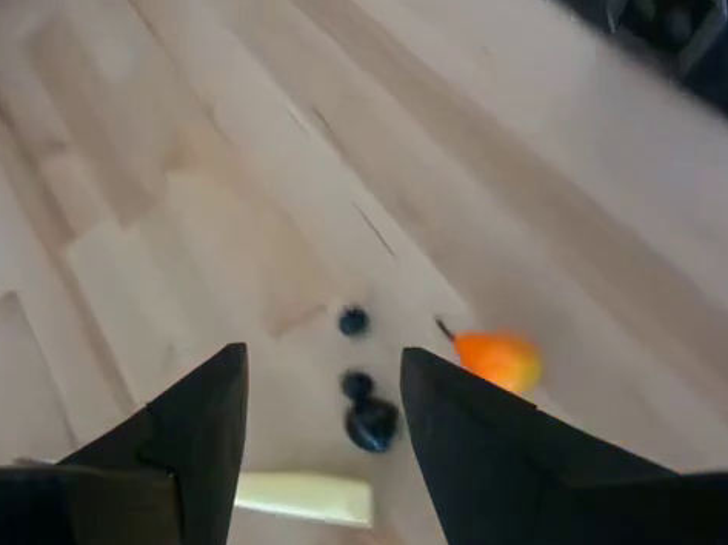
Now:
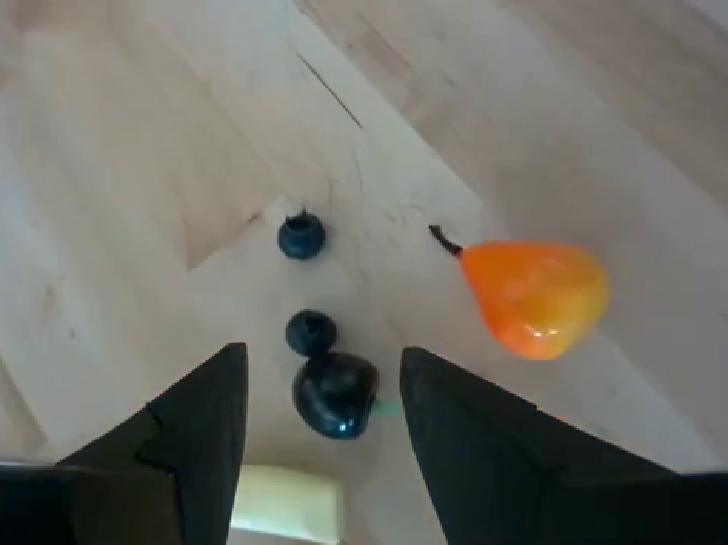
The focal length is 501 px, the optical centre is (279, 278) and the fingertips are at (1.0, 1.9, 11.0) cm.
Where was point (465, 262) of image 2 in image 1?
[457, 343]
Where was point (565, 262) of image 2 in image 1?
[515, 345]
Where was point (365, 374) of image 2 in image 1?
[391, 411]
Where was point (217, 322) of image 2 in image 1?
[291, 375]
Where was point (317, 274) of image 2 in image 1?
[361, 347]
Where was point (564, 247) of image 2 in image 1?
[515, 337]
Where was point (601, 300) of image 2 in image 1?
[537, 370]
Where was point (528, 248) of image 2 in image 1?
[494, 336]
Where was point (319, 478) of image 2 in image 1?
[357, 480]
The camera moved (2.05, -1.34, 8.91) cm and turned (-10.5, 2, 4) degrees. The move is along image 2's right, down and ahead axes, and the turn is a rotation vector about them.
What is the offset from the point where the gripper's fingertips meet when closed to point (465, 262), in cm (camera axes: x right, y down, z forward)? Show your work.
Match in image 1: (457, 343)
Lens distortion: small
With the camera's turn undone = (457, 343) rotated by (10.5, -2, -4) degrees = (438, 239)
Shift in x = 438 − 465 = -27 px
Pixels from centre = 438 − 279 = 159 px
Depth = (focal length × move right − pixels from centre × move ahead) ÷ shift = (501 × 2.05 − 159 × 8.91) ÷ (-27) = (1027.05 − 1416.69) ÷ (-27) = -389.64 ÷ (-27) = 14.4 cm
Right of the camera = (x − centre x) × depth ÷ focal length = (465 − 279) × 14.4 ÷ 501 = 5.3 cm
Down from the camera = (y − centre y) × depth ÷ focal length = (262 − 278) × 14.4 ÷ 501 = -0.5 cm
Offset = (right, down, depth) − fingertips = (5.3, -0.5, 14.4) − (1.0, 1.9, 11.0) = (4.3, -2.4, 3.4) cm
Between the fingers? no
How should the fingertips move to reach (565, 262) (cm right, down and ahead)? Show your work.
Match in image 1: (515, 345)
Lens distortion: small
With the camera's turn undone = (515, 345) rotated by (10.5, -2, -4) degrees = (494, 237)
Shift in x = 494 − 565 = -71 px
Pixels from centre = 494 − 279 = 215 px
Depth = (focal length × move right − pixels from centre × move ahead) ÷ shift = (501 × 2.05 − 215 × 8.91) ÷ (-71) = (1027.05 − 1915.65) ÷ (-71) = -888.6 ÷ (-71) = 12.5 cm
Right of the camera = (x − centre x) × depth ÷ focal length = (565 − 279) × 12.5 ÷ 501 = 7.1 cm
Down from the camera = (y − centre y) × depth ÷ focal length = (262 − 278) × 12.5 ÷ 501 = -0.4 cm
Offset = (right, down, depth) − fingertips = (7.1, -0.4, 12.5) − (1.0, 1.9, 11.0) = (6.1, -2.3, 1.5) cm
Between the fingers? no
